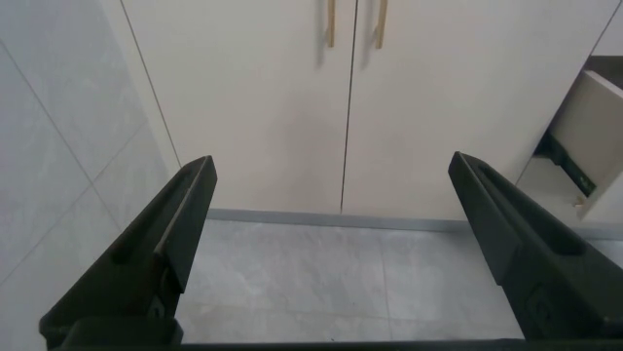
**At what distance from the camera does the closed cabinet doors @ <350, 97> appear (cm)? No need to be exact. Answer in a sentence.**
The closed cabinet doors @ <350, 97> sits 66 centimetres from the camera.

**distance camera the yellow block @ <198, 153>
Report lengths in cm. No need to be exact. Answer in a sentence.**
I don't see the yellow block anywhere in the frame.

